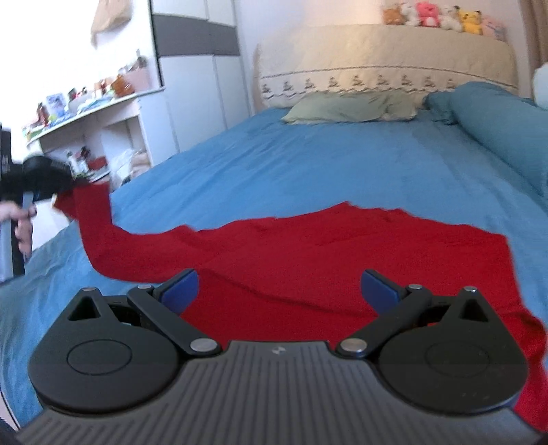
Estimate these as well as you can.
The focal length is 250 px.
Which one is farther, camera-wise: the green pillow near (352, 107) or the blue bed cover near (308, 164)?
That would be the green pillow.

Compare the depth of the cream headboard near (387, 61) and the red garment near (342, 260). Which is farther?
The cream headboard, I'd say.

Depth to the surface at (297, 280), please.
That's 295 mm.

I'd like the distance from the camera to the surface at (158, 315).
That's 70 mm.

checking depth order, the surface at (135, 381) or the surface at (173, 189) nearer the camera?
The surface at (135, 381) is closer.

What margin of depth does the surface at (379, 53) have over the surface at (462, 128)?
It's 355 mm farther away.

